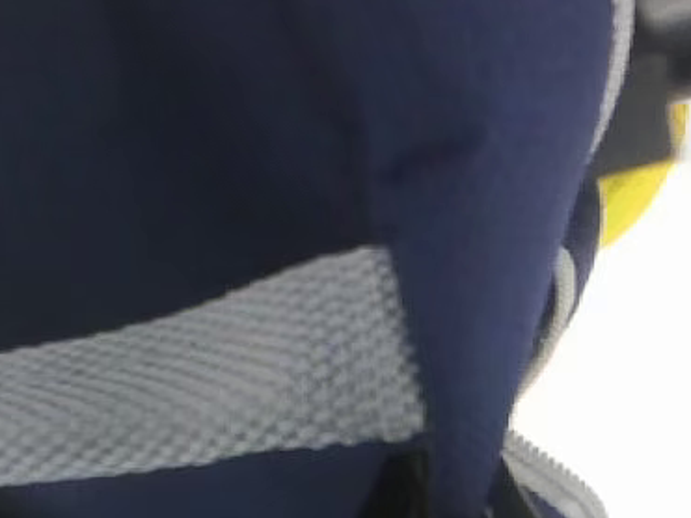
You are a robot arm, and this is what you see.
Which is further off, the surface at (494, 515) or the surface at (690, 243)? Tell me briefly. The surface at (690, 243) is further.
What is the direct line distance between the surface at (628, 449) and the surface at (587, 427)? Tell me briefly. ~2.1cm
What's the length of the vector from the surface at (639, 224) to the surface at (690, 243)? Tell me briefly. Straight line: 2.7cm.
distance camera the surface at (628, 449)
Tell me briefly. 35.1cm from the camera.
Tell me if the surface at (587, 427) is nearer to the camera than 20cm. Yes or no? No.
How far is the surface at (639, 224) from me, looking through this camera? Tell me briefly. The depth is 37.1cm.
